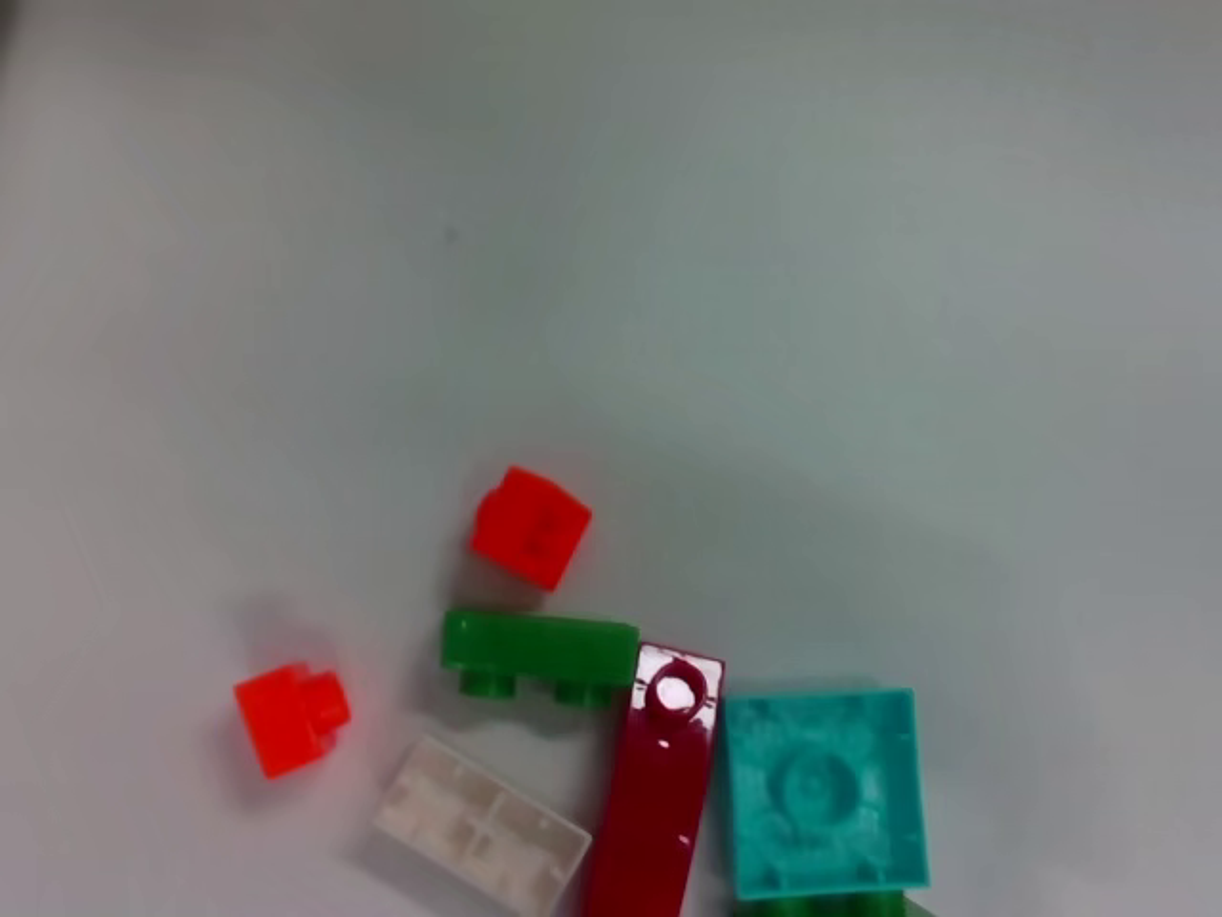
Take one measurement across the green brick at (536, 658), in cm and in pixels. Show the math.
Physical size ≈ 3.1 cm
Endpoints: (441, 649), (635, 668)
Size in the image = √((635 − 441)² + (668 − 649)²) = 195 px
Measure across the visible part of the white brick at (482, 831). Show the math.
Physical size ≈ 3.5 cm
Endpoints: (392, 776), (568, 884)
Size in the image = √((568 − 392)² + (884 − 776)²) = 206 px
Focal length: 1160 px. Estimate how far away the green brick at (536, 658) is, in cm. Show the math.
Distance = focal length × physical size ÷ size in the image = 1160 × 3.1 ÷ 195 = 18.4 cm
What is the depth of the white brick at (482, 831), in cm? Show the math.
Distance = focal length × physical size ÷ size in the image = 1160 × 3.5 ÷ 206 = 19.7 cm
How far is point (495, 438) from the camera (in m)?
0.204
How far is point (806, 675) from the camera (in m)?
0.204
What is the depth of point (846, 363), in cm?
21.1
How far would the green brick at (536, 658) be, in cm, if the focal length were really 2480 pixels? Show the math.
Distance = focal length × physical size ÷ size in the image = 2480 × 3.1 ÷ 195 = 39.4 cm
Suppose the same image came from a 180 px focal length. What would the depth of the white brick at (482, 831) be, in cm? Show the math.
Distance = focal length × physical size ÷ size in the image = 180 × 3.5 ÷ 206 = 3.1 cm
